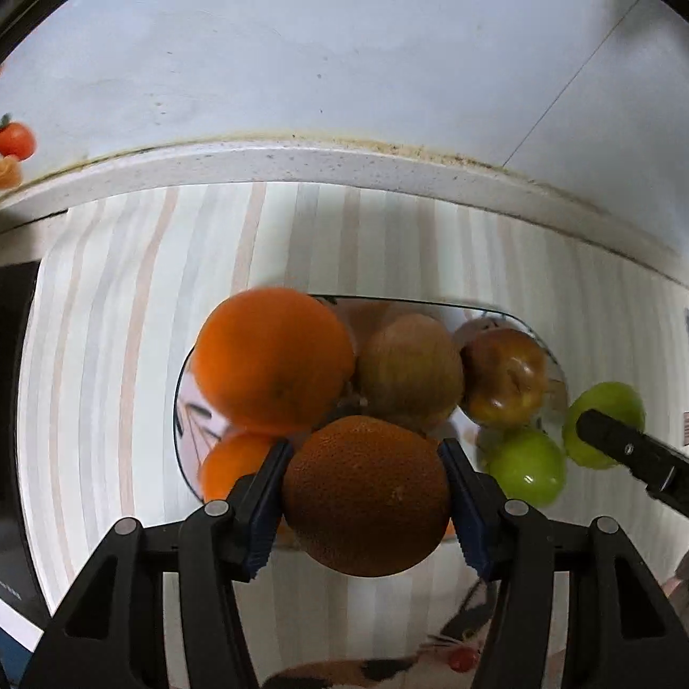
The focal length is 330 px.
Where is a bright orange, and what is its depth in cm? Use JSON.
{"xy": [272, 361], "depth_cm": 13.4}
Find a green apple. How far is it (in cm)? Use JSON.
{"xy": [526, 467], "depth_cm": 16.9}
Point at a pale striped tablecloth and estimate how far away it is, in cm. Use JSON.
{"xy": [113, 329], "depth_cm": 19.5}
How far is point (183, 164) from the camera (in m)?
0.197
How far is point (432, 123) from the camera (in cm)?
18.7
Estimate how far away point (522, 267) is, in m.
0.261
